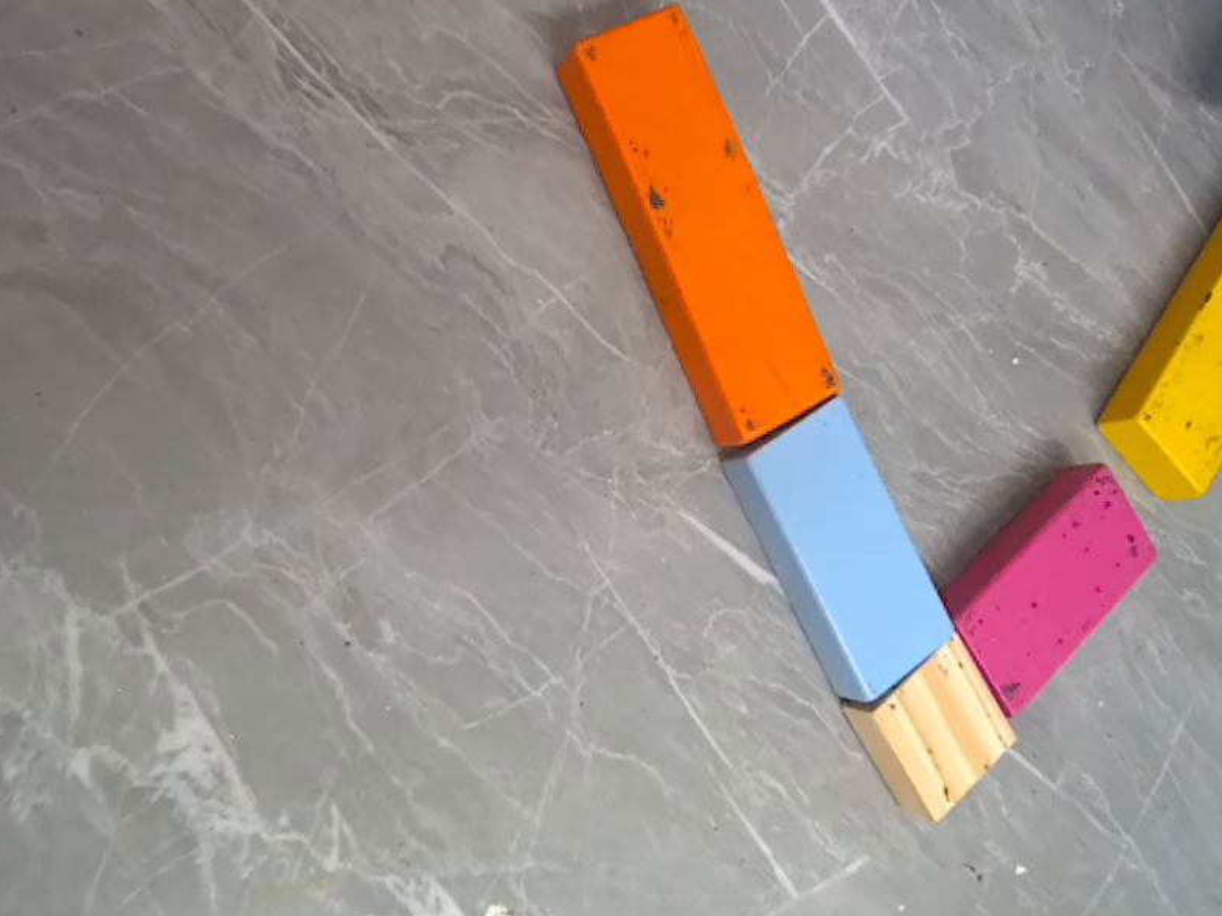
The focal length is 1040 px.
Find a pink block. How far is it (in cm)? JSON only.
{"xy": [1062, 558], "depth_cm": 25.8}
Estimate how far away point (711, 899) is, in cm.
23.5
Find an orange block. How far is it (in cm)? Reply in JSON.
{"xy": [638, 86], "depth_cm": 22.6}
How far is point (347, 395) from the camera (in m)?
0.214
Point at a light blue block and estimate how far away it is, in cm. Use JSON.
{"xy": [814, 500], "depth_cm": 23.4}
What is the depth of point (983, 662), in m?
0.248
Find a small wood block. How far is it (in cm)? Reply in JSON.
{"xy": [938, 733], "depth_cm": 24.2}
